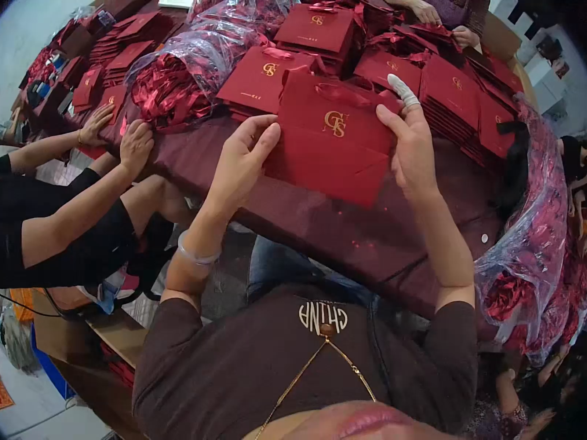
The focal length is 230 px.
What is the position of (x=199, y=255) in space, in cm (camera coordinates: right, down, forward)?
(-13.0, 4.9, 29.1)

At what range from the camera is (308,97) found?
0.803 ft

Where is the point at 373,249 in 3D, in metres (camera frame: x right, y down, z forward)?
(0.145, 0.053, 0.387)

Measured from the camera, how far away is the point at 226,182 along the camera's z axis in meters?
0.243

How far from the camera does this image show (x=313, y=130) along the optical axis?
257mm

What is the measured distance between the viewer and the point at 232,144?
244 mm

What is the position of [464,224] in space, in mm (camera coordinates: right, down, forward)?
(383, 7, 394)

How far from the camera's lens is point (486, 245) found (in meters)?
0.378

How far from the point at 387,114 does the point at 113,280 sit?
0.880 metres

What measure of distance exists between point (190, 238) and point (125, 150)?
0.329 meters

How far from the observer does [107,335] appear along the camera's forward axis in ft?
1.678

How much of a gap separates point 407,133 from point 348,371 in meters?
0.251

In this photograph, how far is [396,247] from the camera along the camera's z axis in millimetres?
381

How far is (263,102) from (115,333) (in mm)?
859

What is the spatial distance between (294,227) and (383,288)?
20.9cm

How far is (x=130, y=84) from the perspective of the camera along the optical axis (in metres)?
0.407

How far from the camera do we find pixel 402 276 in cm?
38.9
